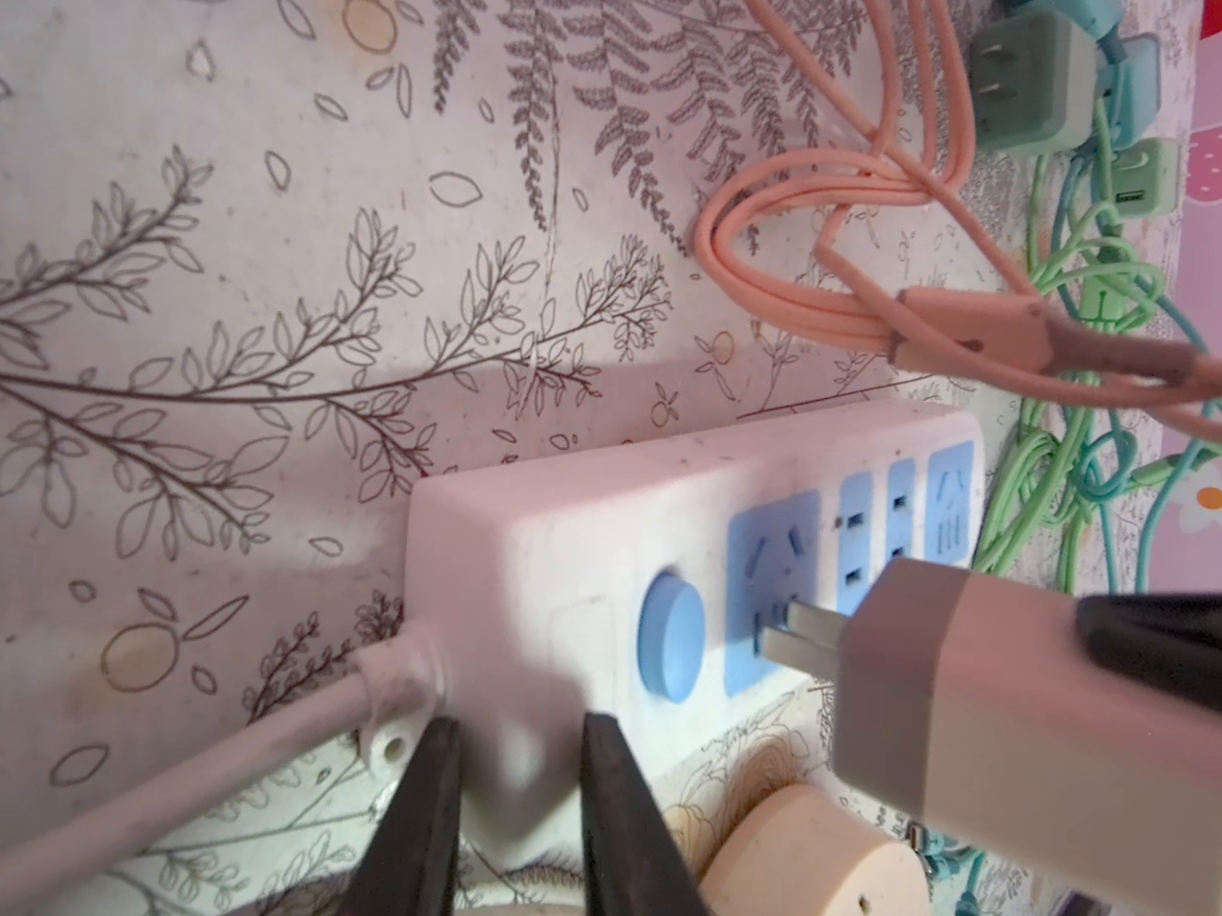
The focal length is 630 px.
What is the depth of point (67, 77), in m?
0.078
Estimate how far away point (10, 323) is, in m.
0.076
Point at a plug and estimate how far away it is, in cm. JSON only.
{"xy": [1018, 745], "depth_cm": 8.4}
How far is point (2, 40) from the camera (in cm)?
7.4
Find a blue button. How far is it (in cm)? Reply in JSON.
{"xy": [673, 620], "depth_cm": 10.3}
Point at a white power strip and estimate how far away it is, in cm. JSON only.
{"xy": [603, 573], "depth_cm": 9.7}
